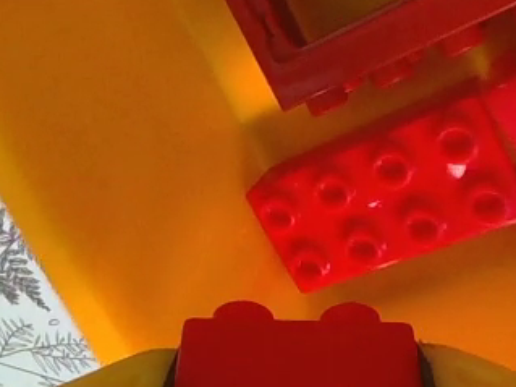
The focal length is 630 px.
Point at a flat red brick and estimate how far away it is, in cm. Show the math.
Pixel: (392, 206)
Edge pixels: (360, 130), (413, 256)
Apparent size = sqrt((413 - 360)**2 + (256 - 130)**2) = 137 px
True size ~ 3.3 cm
Distance from the camera = focal length * true size / apparent size = 630 * 3.3 / 137 = 15.2 cm
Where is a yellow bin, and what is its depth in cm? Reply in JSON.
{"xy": [4, 54], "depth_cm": 11.5}
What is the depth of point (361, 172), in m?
0.150
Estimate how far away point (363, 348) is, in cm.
8.1
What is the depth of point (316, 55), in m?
0.132
